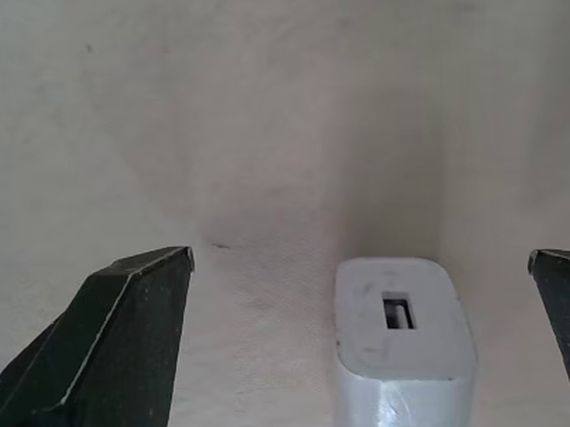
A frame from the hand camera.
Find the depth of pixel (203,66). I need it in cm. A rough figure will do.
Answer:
Roughly 11 centimeters.
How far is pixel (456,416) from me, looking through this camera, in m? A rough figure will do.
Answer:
Roughly 0.09 meters.
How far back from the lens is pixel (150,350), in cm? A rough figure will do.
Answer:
Roughly 8 centimeters.
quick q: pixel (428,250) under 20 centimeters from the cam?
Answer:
Yes.
